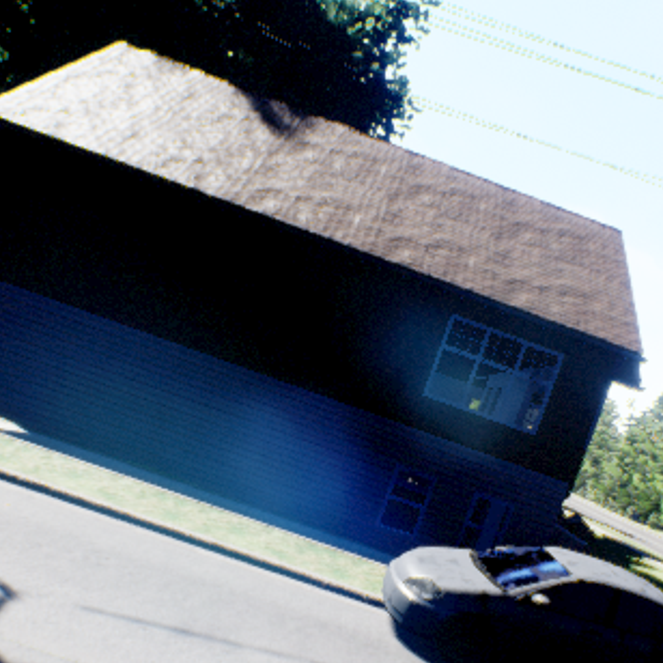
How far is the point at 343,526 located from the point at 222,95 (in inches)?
514

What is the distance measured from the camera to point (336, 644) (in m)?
7.50

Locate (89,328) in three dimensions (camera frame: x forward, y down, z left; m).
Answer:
(16.73, 0.06, 5.57)

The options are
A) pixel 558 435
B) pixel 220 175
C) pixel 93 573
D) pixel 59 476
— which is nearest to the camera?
pixel 93 573

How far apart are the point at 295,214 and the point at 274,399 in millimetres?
4395

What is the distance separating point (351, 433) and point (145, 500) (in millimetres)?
6408

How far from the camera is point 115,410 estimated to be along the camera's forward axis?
54.2 ft

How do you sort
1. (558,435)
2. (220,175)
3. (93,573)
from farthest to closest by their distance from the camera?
(220,175) → (558,435) → (93,573)

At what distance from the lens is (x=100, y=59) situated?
2123 cm

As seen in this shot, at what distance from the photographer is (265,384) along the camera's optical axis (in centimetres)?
1643

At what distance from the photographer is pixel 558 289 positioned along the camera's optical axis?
684 inches

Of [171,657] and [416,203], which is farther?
[416,203]

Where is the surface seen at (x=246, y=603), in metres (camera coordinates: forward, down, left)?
(7.92, 3.27, 1.00)

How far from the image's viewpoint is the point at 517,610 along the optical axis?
8094 millimetres

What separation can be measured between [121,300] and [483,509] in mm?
13825

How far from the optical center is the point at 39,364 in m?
16.7

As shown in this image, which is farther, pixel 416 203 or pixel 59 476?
pixel 416 203

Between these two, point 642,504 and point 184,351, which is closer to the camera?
point 184,351

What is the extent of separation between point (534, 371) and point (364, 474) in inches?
374

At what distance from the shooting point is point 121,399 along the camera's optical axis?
54.2 feet

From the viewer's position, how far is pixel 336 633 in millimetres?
7848

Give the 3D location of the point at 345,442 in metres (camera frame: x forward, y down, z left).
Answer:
(16.22, 2.71, -0.37)

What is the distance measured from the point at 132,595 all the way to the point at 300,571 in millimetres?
3088
